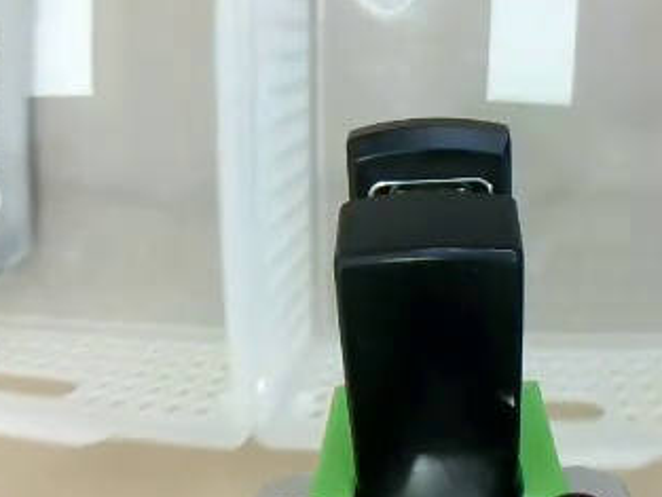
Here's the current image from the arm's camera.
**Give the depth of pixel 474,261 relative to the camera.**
About 10.2 centimeters from the camera.

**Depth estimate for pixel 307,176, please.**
Depth: 32.0 centimeters.

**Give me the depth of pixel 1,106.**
Around 32.0 centimeters.

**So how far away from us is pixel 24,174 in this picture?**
34.0 centimeters.

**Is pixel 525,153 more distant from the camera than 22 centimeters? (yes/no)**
Yes.

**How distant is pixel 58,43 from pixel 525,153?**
I'd say 21.3 centimeters.

